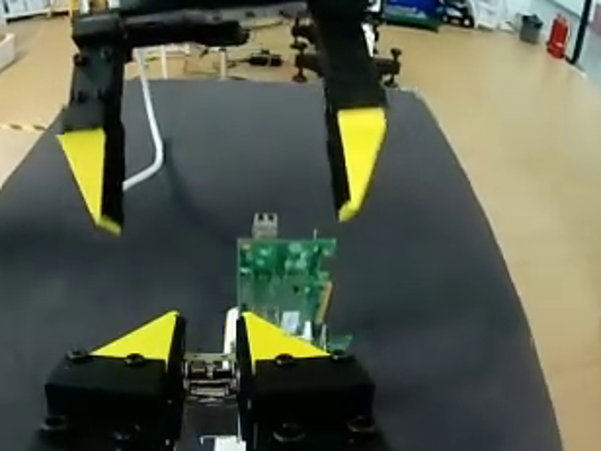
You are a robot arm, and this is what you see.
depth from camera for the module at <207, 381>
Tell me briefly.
The distance from the camera to the module at <207, 381> is 0.101 metres.
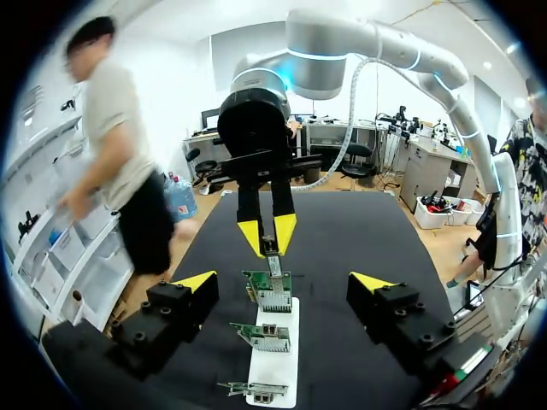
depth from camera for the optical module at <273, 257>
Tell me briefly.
The distance from the camera to the optical module at <273, 257> is 0.183 metres.
